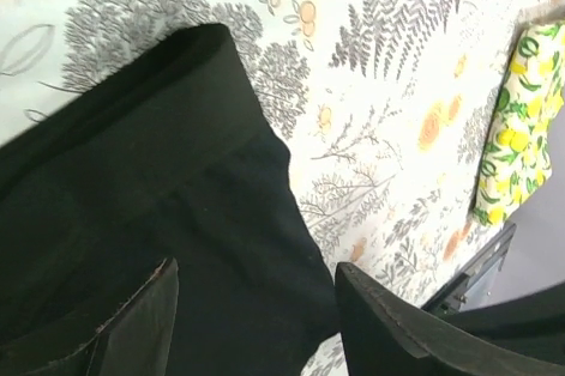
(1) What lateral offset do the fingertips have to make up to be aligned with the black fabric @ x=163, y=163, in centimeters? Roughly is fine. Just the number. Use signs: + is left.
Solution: +3
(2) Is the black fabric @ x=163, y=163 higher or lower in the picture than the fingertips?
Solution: Higher.
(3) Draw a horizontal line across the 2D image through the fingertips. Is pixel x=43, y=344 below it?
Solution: Yes.
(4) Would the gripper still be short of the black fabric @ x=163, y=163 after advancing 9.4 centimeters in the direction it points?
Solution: No.
